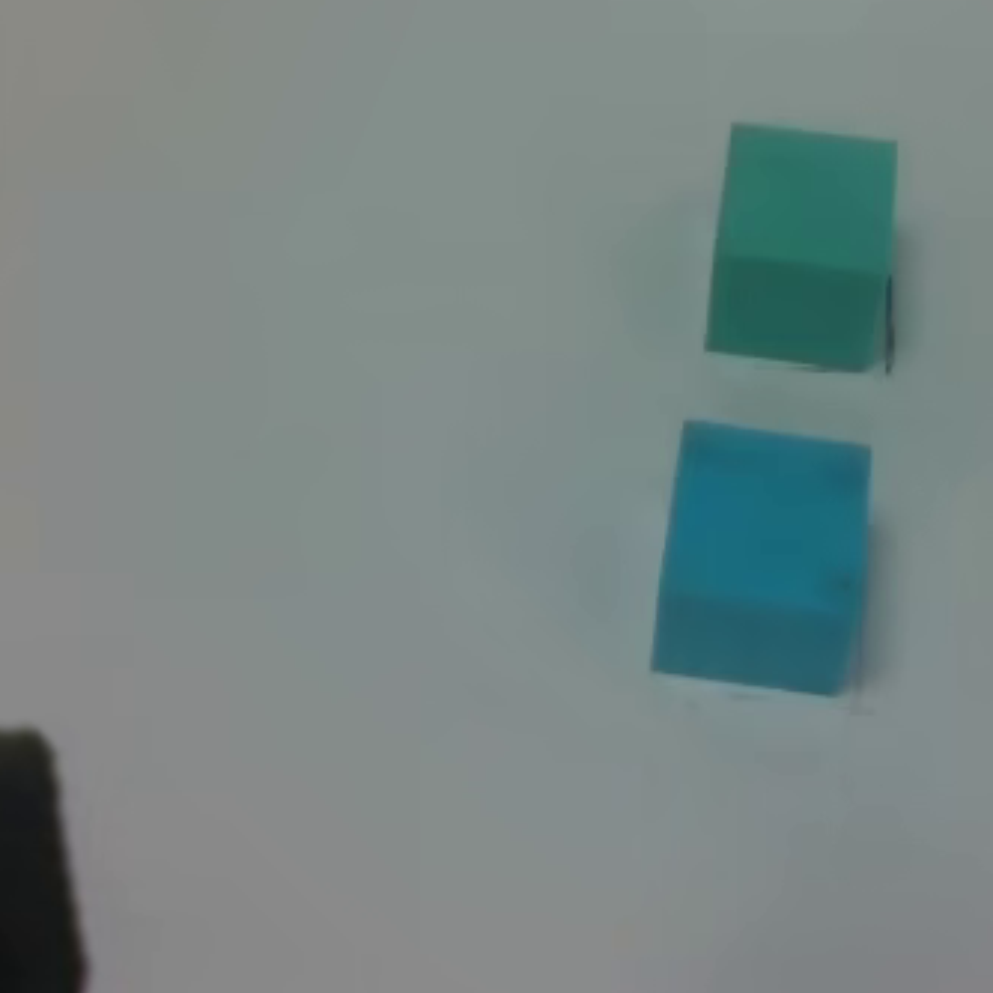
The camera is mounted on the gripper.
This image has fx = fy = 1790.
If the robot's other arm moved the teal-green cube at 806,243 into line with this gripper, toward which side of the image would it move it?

Left.

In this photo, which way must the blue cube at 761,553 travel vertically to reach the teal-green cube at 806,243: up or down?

Up.

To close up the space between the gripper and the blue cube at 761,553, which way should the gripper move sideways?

Right.

